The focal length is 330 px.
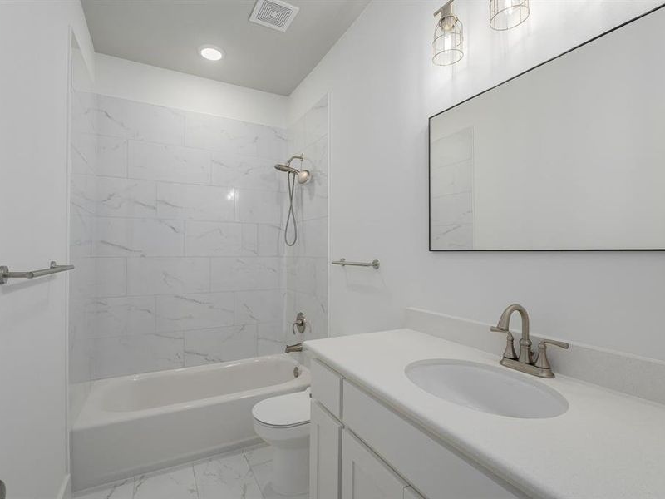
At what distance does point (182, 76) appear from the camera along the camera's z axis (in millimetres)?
2572

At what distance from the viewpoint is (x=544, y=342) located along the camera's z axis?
3.21 feet

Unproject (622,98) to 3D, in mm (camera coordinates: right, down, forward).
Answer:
(756, -395, 884)

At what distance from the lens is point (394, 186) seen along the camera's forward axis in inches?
66.3

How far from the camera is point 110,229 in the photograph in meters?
2.32

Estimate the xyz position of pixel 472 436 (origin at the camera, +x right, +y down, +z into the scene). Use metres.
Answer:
(0.28, 0.37, 0.66)

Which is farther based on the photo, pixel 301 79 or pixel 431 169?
pixel 301 79

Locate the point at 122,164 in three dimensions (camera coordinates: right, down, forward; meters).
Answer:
(-1.55, -0.63, 2.36)

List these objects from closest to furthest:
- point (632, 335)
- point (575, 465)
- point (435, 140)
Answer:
point (575, 465)
point (632, 335)
point (435, 140)

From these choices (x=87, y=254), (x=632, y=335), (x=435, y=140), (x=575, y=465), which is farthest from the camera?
(x=87, y=254)

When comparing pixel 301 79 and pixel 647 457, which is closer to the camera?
pixel 647 457

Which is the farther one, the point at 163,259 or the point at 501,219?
the point at 163,259

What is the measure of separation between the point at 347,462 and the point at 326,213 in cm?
158

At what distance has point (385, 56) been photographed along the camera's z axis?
174 centimetres

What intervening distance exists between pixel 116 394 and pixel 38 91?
6.28 feet

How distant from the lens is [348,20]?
2004mm

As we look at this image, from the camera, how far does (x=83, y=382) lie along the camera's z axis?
1934mm

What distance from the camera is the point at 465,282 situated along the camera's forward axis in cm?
131

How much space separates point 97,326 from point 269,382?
4.45ft

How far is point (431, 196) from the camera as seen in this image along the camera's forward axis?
1459 millimetres

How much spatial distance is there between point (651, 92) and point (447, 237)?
0.71 metres

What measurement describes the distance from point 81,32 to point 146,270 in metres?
1.53

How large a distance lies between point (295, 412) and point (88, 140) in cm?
205
